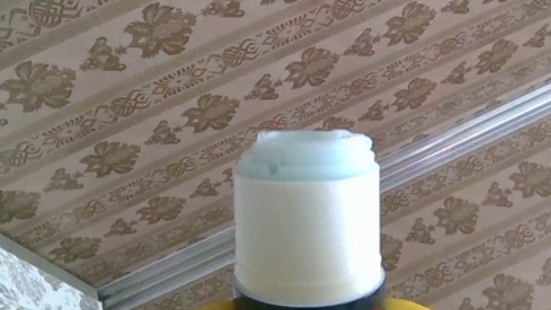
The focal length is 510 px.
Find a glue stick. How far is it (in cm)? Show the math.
Pixel: (306, 222)
Edges: (235, 294), (383, 294)
Size in the image = 383 - 235 = 148 px
Physical size: about 2.3 cm
Distance from the camera = focal length * physical size / size in the image = 510 * 2.3 / 148 = 7.9 cm
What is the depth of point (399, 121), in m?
0.80
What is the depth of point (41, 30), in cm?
47.0
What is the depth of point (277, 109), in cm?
67.5
